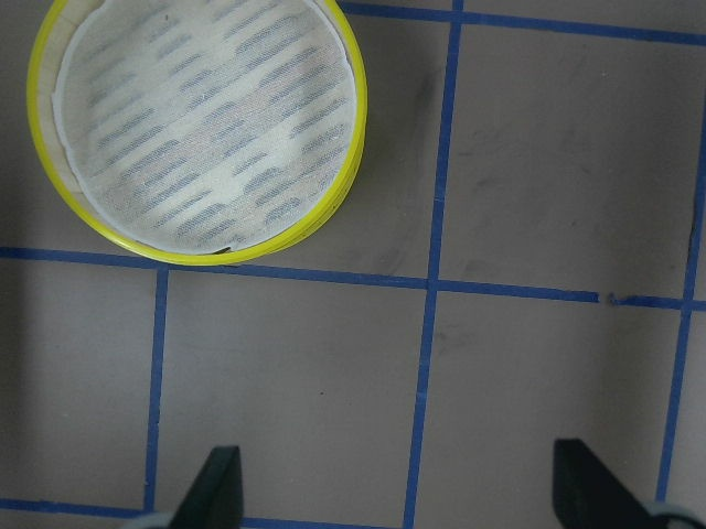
### What's the range from the camera to the surface at (x=658, y=35)? Answer in mm.
454 mm

### What's the range from the camera to the surface at (x=639, y=77)? Answer in mm.
456 mm

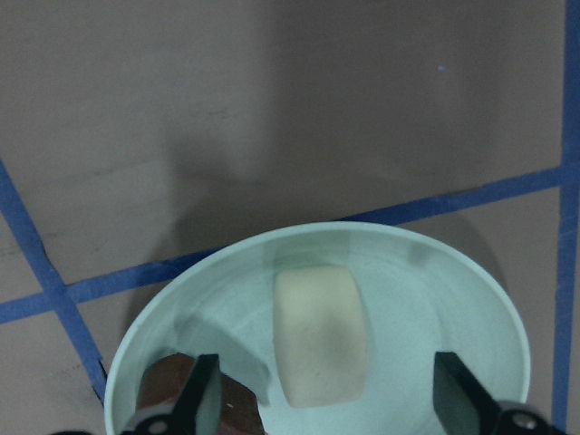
### What's the range from the camera to the surface at (x=323, y=140)? Answer in mm.
176 mm

### What's the range from the camera to the surface at (x=55, y=113)? Answer in mm.
162 mm

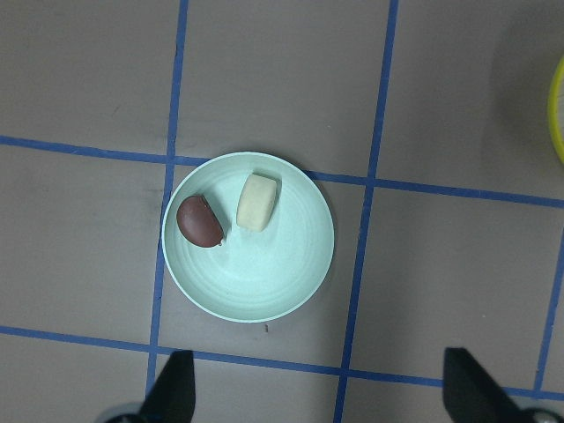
### What's the range from the camera to the surface at (x=356, y=361)? Answer in mm.
512 mm

### What's the range from the camera to the surface at (x=139, y=200)? Answer in mm.
499 mm

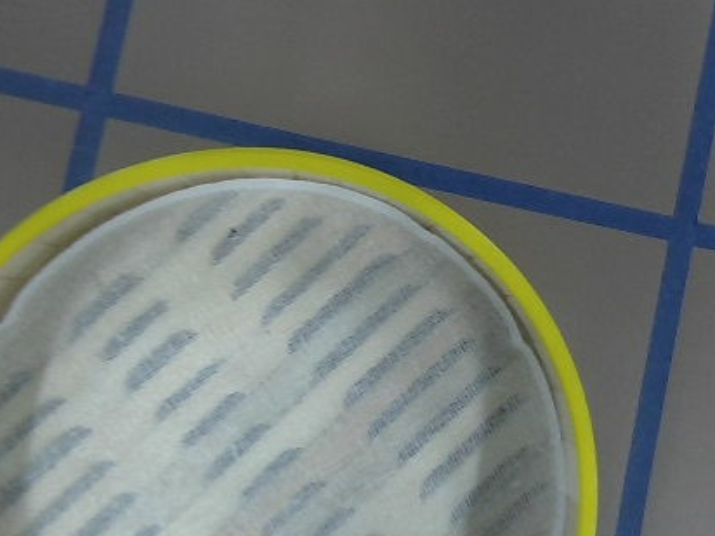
### What's the range from the camera to the surface at (x=406, y=352)? Answer in mm.
286 mm

### What's the range from the camera to the surface at (x=56, y=172)? Answer in mm.
311 mm

